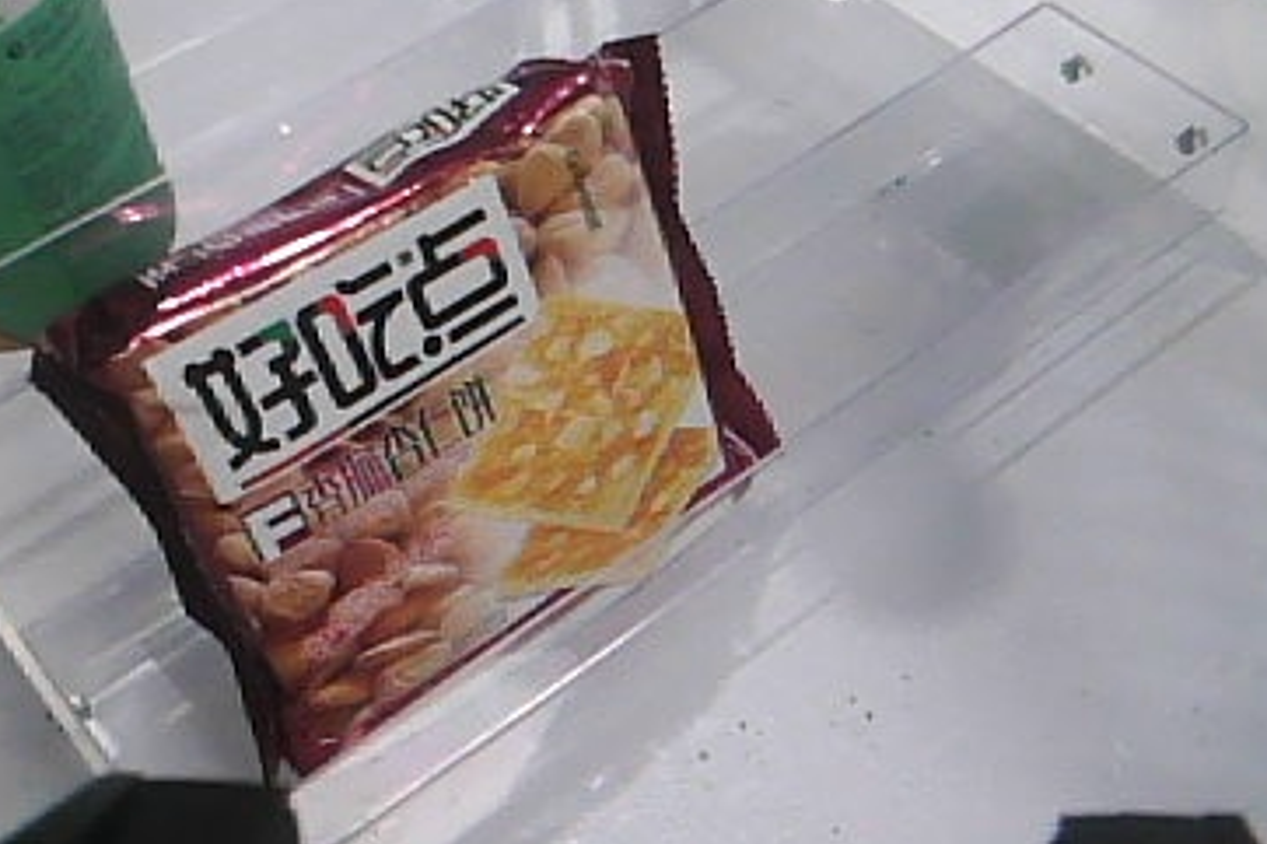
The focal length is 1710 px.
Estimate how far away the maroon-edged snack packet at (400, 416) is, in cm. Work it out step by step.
True size ≈ 13.4 cm
Opposite edges: (169, 556), (691, 241)
Size in pixels = sqrt((691 - 169)^2 + (556 - 241)^2) = 610 px
Depth = focal length * true size / size in pixels = 1710 * 13.4 / 610 = 37.6 cm
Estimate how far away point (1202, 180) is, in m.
0.515
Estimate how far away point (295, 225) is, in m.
0.340
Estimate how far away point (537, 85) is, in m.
0.360
